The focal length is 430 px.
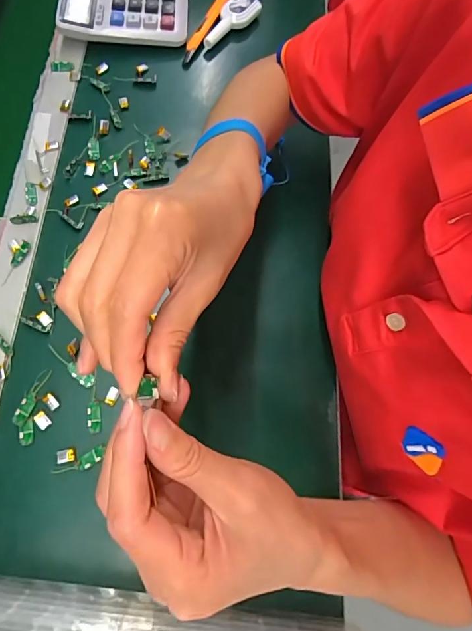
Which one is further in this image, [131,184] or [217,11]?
[217,11]

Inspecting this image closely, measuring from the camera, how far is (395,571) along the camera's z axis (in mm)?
302

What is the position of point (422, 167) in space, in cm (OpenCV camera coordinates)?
(10.9, -9.2, 27.2)

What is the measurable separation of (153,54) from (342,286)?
1.192 ft

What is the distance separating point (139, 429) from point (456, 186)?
0.194 m

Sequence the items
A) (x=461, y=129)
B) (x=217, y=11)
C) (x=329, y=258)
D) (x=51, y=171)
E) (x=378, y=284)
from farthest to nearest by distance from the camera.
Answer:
(x=217, y=11), (x=51, y=171), (x=329, y=258), (x=378, y=284), (x=461, y=129)

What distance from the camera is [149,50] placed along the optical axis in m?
0.476

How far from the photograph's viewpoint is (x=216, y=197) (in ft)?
0.670

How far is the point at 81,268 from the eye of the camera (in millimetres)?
195

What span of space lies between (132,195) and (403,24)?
0.215 m

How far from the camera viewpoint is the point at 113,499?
176mm

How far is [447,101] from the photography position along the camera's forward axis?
0.223 meters

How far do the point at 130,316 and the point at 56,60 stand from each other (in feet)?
1.535

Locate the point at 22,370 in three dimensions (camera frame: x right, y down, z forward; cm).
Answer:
(-19.9, 4.8, 38.4)

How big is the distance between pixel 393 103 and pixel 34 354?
1.175 feet

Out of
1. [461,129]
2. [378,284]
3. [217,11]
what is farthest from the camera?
[217,11]

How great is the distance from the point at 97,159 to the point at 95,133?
0.141 feet

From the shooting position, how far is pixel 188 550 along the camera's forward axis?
0.189m

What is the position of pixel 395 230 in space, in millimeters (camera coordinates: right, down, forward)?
(99, -58, 292)

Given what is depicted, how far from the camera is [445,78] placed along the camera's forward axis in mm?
254

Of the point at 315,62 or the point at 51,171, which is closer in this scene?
the point at 315,62

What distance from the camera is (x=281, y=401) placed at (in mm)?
408

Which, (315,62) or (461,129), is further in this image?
(315,62)
